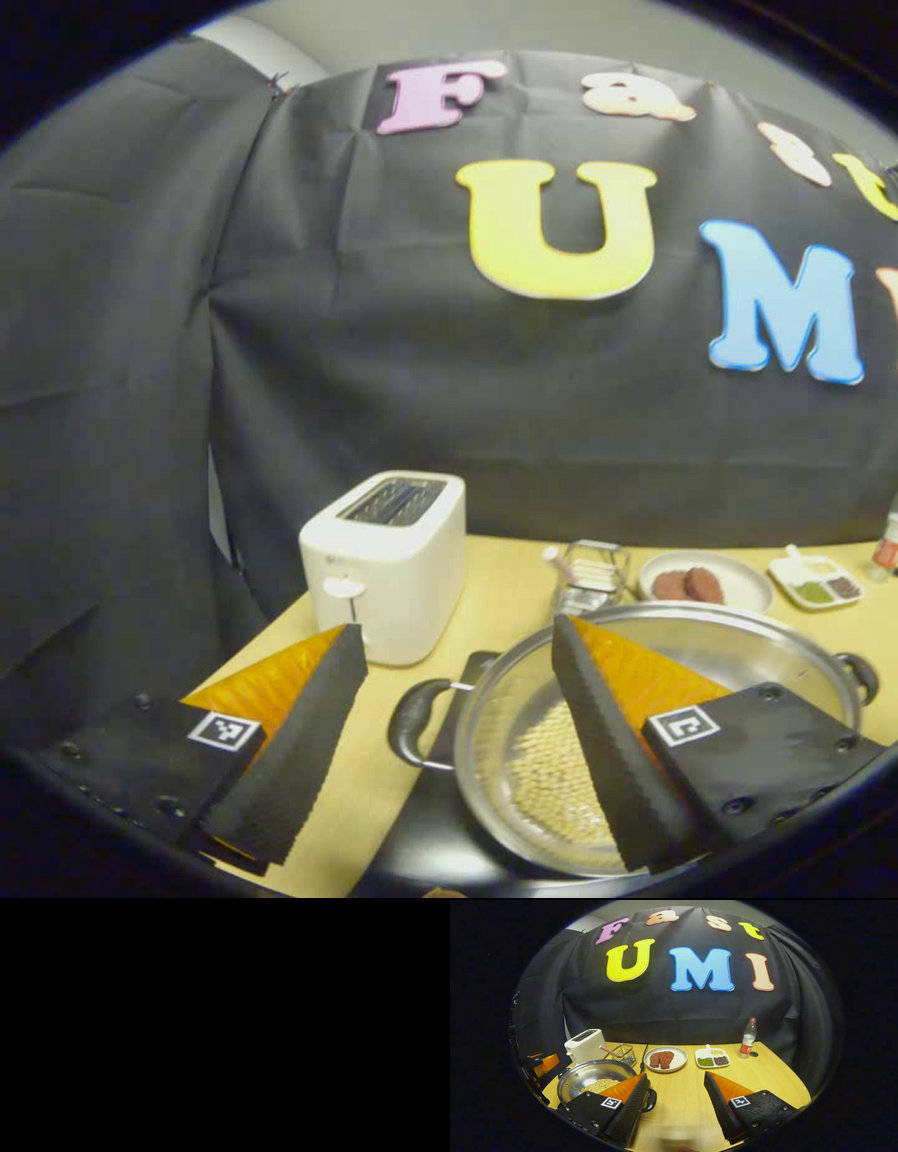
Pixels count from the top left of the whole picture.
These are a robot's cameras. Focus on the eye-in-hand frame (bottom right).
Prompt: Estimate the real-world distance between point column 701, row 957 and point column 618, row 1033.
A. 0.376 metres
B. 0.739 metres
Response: B

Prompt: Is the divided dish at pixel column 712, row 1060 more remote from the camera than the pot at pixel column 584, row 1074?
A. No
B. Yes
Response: B

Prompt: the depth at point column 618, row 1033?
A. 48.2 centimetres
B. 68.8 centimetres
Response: B

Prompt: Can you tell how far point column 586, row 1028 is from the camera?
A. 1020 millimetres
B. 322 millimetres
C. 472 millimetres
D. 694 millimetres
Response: D

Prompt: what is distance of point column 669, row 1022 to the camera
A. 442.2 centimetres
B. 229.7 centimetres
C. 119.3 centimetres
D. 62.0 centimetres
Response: D

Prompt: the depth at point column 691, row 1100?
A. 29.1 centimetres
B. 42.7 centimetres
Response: A

